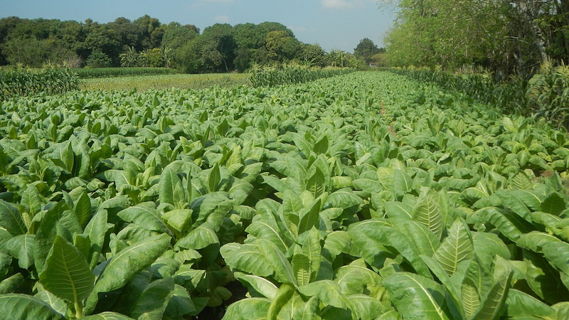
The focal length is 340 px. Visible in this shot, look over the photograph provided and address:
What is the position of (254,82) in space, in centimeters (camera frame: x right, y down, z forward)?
(-205, -527, 2298)

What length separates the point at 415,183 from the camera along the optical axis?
97.8 inches

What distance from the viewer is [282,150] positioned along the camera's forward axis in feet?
14.8

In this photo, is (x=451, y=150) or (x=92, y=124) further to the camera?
(x=92, y=124)

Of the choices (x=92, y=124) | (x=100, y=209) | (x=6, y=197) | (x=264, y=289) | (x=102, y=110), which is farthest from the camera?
(x=102, y=110)

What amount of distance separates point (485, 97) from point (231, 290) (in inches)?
442

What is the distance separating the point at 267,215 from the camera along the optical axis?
2238 millimetres

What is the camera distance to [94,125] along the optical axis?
490cm

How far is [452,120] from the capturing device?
6551 millimetres

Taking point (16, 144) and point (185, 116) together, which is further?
point (185, 116)

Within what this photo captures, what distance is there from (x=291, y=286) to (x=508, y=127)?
614 cm

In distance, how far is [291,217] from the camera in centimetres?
206

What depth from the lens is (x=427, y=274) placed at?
1.58 m

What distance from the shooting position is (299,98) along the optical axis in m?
11.2

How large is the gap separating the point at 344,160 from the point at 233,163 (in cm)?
139

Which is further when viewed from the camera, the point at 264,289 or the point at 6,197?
the point at 6,197

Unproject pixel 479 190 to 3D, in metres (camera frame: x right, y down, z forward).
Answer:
(1.40, 0.22, 2.45)

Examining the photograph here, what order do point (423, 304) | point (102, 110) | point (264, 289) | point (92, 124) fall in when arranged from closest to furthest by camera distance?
point (423, 304), point (264, 289), point (92, 124), point (102, 110)

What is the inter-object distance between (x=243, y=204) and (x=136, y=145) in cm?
161

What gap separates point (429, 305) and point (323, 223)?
882 mm

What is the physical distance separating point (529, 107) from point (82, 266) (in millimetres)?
10149

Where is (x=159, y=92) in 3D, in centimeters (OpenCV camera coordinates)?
(-449, -244, 1222)

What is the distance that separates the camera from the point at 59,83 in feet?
67.8
